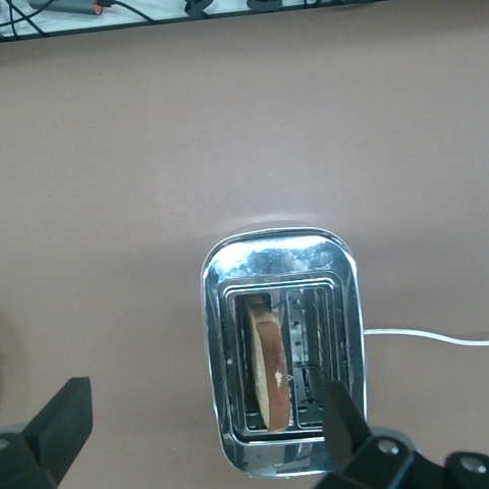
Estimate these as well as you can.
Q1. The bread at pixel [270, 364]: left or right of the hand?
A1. In the photo, the bread at pixel [270, 364] is found to the right of the gripper.

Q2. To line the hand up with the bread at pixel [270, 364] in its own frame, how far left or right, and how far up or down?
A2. The alignment correction needed for the bread at pixel [270, 364] in the gripper frame is 0.040m to the right and 0.061m down.

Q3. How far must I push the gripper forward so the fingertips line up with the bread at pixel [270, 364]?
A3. Moving straight along its axis, the tool tip reaches the level of the bread at pixel [270, 364] after 0.167m.

